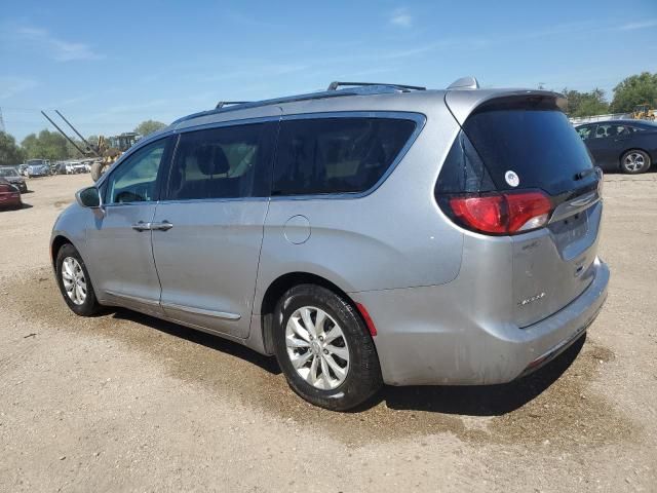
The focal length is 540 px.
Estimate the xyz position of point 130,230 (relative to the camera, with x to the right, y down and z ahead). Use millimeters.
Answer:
(-1600, -129, 4375)

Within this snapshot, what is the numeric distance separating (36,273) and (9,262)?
1.43m

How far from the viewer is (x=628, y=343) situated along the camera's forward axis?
3.97m

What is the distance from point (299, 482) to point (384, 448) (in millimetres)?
505

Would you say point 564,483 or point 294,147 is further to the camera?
point 294,147

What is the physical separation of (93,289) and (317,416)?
9.52ft

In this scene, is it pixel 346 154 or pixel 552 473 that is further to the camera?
pixel 346 154

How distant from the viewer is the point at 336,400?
10.4 feet

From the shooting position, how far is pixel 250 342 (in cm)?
362

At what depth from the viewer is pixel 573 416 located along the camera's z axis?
305 centimetres

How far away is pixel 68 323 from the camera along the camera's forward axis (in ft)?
17.5

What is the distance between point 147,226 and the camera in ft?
13.7

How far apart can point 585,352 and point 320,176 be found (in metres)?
2.30

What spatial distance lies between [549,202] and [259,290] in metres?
1.76

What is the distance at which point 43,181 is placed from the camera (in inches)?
1789

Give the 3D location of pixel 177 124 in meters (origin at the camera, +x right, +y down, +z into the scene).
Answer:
(-1.20, -0.96, 4.29)

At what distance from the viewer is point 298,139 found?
333 centimetres

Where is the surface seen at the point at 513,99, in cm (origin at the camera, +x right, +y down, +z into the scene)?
(99, -79, 289)

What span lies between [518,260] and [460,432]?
1059mm

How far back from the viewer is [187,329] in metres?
4.92

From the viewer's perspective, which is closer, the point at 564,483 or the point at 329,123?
the point at 564,483
